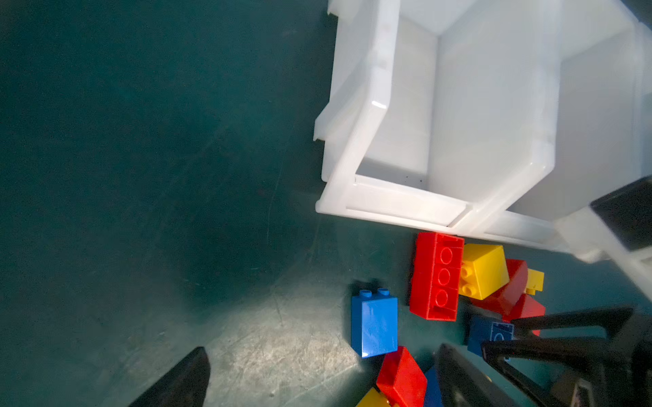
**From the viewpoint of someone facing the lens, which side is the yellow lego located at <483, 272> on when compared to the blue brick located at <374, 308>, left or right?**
Left.

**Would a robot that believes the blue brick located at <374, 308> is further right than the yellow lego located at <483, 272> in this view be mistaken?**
Yes.

